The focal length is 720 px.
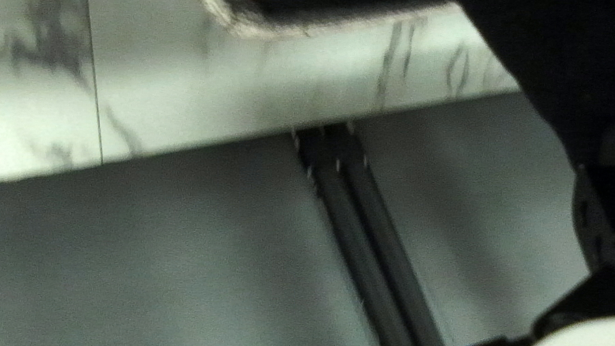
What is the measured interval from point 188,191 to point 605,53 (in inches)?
17.01

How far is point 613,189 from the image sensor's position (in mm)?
128

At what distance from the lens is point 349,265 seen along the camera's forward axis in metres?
0.529

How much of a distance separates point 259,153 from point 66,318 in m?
0.175

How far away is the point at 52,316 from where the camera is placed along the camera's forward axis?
1.591 feet

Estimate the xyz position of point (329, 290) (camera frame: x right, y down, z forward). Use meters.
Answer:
(0.017, 0.083, 0.523)

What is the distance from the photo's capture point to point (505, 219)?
0.568 m

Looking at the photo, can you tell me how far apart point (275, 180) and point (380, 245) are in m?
0.094

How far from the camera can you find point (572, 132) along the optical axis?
146 mm

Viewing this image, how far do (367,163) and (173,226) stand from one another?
0.155 meters

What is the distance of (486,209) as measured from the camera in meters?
0.572

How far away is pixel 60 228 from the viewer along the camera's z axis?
515mm

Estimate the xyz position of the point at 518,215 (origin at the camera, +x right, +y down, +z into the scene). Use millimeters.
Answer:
(171, 35, 570)

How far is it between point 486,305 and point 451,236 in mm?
60

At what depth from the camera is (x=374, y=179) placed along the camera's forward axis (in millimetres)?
562

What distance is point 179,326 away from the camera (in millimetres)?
493

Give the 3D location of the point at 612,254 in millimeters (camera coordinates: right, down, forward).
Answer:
(48, 13, 109)

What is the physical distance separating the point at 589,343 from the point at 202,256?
0.463 m
